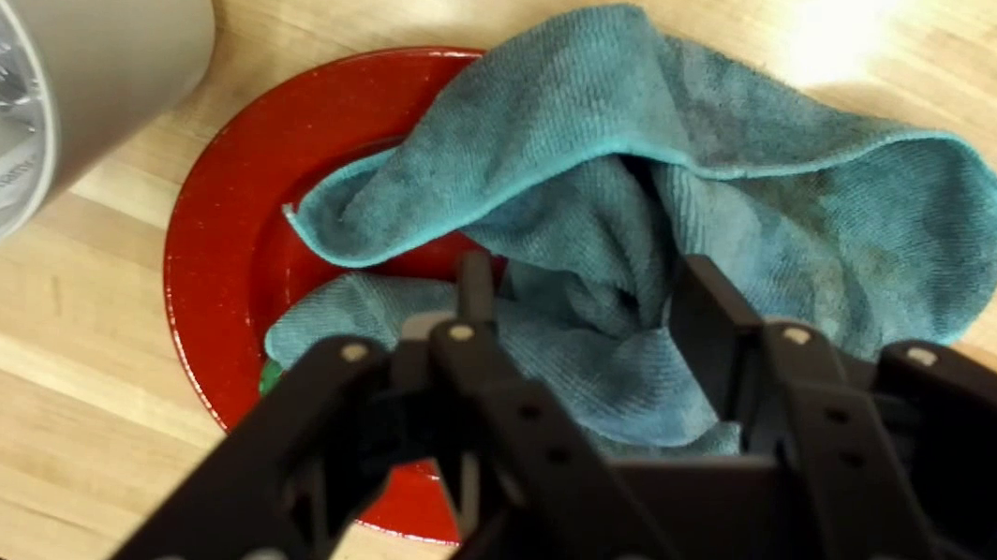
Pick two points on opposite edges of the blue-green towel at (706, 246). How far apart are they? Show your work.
True span ≈ 25.5 cm
Edges: (328, 176), (989, 299)
Apparent span = √((989 − 328)² + (299 − 176)²) = 672 px
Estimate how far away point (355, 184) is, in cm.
28.3
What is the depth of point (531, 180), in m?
0.209
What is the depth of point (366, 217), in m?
0.268
